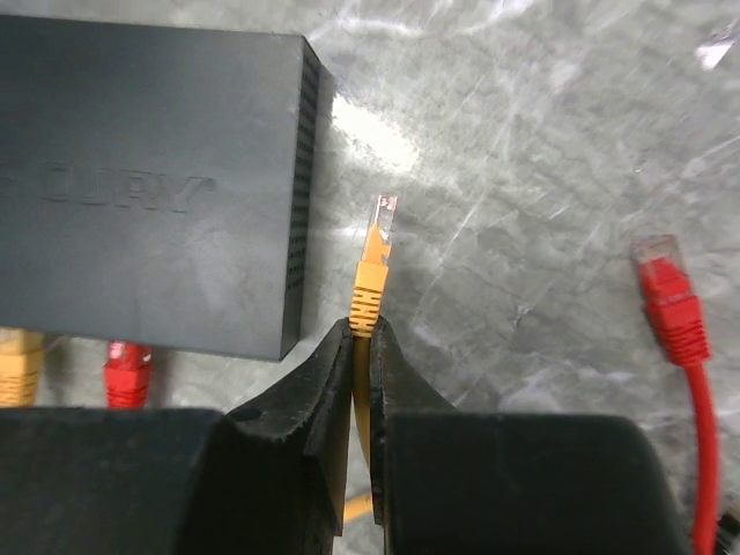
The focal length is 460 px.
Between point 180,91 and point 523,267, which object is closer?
point 180,91

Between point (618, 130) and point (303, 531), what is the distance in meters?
0.151

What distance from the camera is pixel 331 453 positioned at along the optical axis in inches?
2.97

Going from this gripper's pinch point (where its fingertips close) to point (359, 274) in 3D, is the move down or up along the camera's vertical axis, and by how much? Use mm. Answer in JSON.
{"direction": "up", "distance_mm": 19}

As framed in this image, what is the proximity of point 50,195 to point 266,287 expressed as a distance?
7.5 centimetres

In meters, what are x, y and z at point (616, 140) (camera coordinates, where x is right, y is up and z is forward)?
(0.079, 0.045, 0.151)

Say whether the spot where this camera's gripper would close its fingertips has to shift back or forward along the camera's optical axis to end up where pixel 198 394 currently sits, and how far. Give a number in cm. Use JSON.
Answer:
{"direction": "forward", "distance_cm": 2.6}

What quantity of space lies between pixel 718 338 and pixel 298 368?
5.77 inches

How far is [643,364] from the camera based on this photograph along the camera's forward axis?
0.160 meters

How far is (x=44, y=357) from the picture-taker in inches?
7.03

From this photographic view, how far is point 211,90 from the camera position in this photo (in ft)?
0.442

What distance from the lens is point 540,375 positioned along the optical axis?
0.536 feet

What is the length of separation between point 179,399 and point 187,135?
0.101m

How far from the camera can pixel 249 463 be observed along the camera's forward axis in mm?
42

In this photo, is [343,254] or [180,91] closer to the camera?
[180,91]

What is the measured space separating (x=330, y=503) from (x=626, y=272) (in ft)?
0.426

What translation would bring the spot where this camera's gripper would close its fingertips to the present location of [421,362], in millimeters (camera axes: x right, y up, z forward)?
(21, -13, 17)

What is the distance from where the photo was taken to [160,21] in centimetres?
15.8

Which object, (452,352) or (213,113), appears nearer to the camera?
(213,113)

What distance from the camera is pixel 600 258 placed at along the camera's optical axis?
156 millimetres

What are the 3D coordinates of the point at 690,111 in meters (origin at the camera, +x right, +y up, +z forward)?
(0.102, 0.054, 0.148)

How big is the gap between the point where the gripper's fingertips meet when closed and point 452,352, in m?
0.037

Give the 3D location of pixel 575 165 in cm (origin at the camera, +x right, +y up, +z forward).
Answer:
(6.6, 3.7, 15.3)

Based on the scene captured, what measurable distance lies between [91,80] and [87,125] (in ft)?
0.044

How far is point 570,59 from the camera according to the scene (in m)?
0.149
